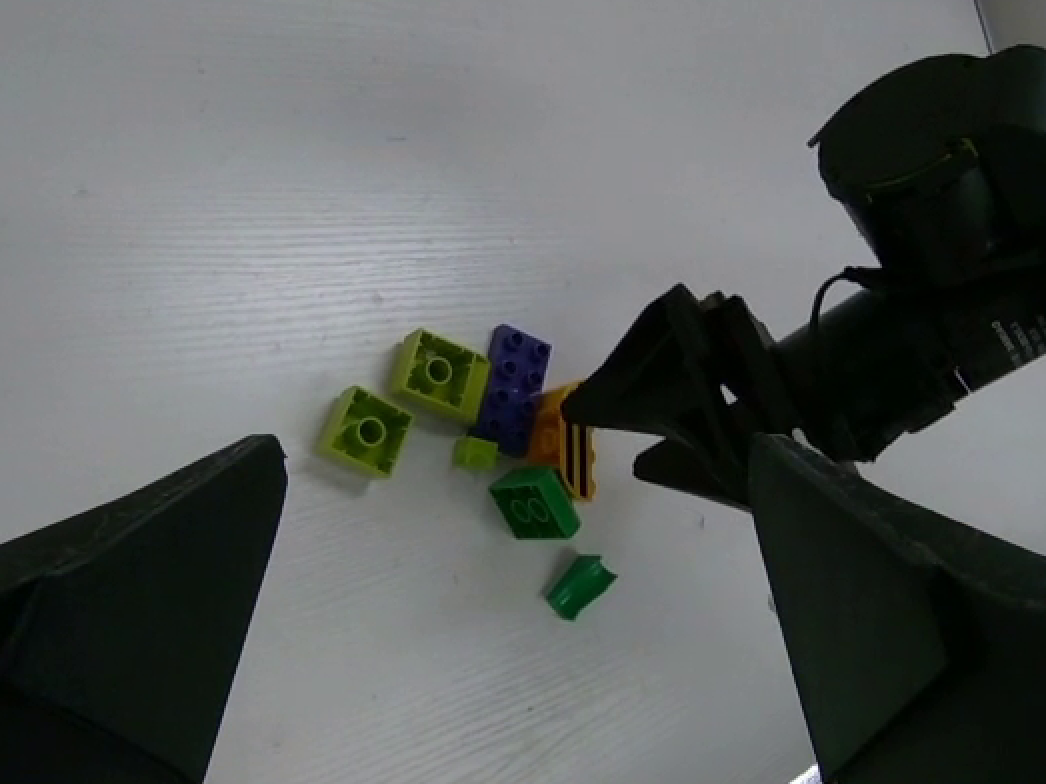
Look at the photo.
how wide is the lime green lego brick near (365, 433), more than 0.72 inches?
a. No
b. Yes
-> b. Yes
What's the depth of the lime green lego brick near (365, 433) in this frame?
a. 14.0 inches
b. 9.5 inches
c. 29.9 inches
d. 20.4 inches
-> a. 14.0 inches
